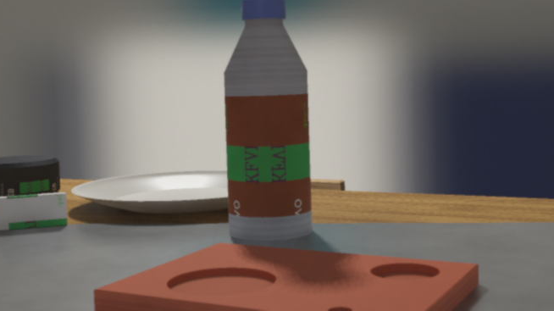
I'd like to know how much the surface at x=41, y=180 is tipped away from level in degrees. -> 90 degrees
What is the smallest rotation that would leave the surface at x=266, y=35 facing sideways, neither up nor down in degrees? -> 26 degrees
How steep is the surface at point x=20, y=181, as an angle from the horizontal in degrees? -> 90 degrees
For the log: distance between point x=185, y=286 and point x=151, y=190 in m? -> 0.367 meters
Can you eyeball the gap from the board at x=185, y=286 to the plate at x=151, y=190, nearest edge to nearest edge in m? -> 0.134 meters
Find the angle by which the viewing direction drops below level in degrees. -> 6 degrees
